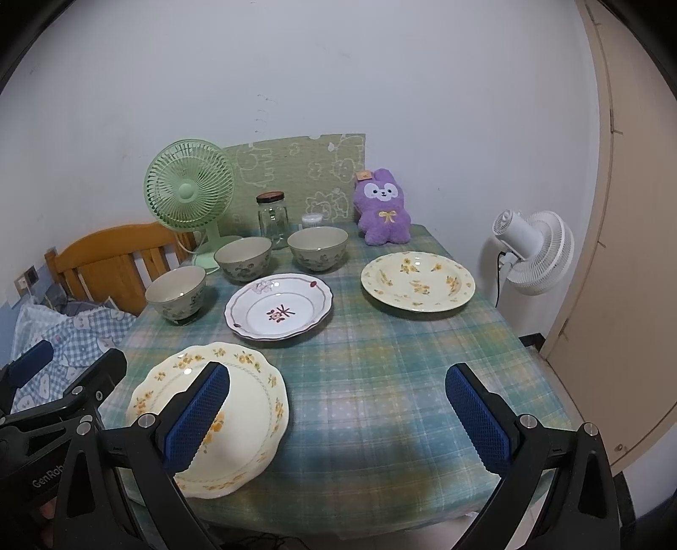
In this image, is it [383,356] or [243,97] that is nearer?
[383,356]

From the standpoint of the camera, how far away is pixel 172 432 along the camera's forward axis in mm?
61

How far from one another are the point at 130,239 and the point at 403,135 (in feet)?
3.12

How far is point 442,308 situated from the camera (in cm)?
36.1

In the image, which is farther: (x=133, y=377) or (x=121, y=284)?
(x=121, y=284)

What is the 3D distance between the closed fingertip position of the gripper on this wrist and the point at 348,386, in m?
0.19

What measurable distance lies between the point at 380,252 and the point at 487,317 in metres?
0.30

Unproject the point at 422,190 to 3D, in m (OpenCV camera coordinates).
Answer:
(0.258, -0.300, 0.715)

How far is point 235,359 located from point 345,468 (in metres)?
0.19

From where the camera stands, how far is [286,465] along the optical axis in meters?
0.22

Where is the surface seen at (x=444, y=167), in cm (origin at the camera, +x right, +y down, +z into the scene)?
(32.3, -37.0, 67.4)

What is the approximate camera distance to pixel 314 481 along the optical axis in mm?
203

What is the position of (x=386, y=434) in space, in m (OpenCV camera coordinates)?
(0.053, 0.152, 0.243)

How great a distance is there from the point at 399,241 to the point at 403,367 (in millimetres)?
392

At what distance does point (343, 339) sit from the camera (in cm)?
37.0

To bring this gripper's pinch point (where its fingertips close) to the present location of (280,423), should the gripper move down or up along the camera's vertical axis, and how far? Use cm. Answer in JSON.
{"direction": "down", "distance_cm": 9.4}

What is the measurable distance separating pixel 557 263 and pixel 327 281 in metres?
0.62

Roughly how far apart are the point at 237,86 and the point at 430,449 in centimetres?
86.1

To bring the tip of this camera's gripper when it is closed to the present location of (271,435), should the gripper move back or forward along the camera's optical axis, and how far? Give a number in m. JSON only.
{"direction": "forward", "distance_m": 0.095}

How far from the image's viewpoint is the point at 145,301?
0.84m

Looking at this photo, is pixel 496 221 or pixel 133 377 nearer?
pixel 133 377

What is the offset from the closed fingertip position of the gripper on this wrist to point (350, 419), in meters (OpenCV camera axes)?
(0.015, 0.106, 0.134)

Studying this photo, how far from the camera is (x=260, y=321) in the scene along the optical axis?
0.41m

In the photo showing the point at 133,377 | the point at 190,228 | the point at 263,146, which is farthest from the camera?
the point at 263,146

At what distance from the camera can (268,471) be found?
0.691 ft

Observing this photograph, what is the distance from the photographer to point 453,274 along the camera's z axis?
455 mm

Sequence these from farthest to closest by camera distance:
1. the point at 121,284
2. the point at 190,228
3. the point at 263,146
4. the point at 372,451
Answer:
the point at 121,284
the point at 263,146
the point at 190,228
the point at 372,451
